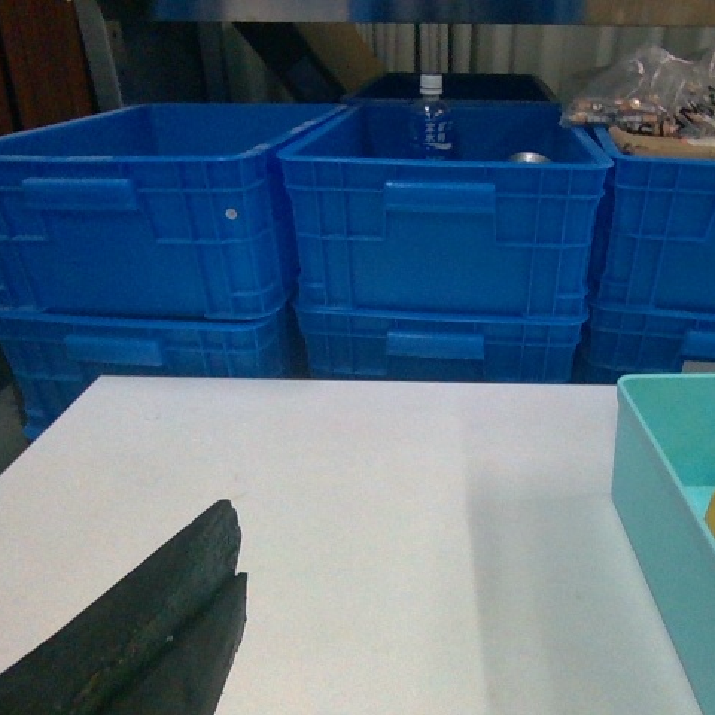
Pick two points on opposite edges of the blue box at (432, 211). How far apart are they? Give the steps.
True size: about 29.0 cm
Endpoints: (295, 211), (595, 211)
Size in pixels = 595 - 295 = 300 px
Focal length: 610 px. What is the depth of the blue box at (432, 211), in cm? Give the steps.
Depth = focal length * true size / size in pixels = 610 * 29.0 / 300 = 59.0 cm
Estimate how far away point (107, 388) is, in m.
0.604
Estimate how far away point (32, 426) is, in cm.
70.4
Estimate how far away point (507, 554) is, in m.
0.419
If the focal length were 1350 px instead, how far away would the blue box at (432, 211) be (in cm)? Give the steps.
Depth = focal length * true size / size in pixels = 1350 * 29.0 / 300 = 130.5 cm
